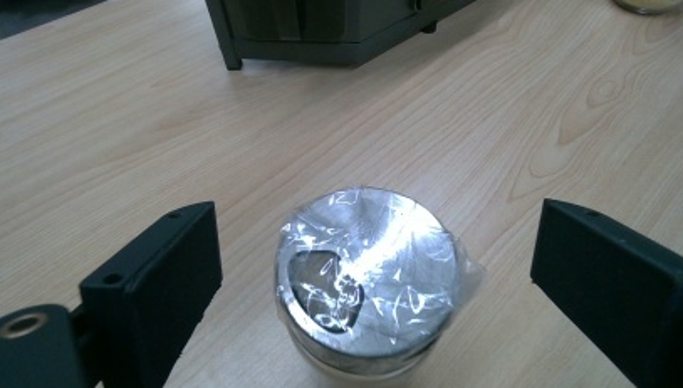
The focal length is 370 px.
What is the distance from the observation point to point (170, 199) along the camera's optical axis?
12.76 inches

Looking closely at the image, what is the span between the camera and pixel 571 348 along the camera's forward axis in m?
0.246

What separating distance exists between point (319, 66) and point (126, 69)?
245 millimetres

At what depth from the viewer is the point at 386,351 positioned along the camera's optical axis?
137 millimetres

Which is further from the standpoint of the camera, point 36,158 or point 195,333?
point 36,158

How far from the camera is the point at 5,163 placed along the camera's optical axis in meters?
0.355

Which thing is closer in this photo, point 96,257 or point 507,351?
point 507,351

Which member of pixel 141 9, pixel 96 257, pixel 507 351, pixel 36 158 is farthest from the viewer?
pixel 141 9

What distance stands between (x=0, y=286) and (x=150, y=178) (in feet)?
0.442

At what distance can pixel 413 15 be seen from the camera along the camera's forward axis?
17.40 inches

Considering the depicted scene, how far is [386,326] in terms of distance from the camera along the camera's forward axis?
0.466 feet

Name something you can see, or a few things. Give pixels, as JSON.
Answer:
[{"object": "silver-capped jar", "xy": [368, 277]}]

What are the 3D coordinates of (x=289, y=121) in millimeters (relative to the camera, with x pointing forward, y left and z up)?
(387, 55, 77)

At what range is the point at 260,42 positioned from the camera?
0.408m

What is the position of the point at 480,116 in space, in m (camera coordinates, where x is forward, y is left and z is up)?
(0.394, -0.150, 0.083)

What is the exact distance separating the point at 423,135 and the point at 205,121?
0.231 metres

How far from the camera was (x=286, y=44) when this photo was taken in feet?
1.329

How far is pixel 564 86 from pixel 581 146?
102 mm
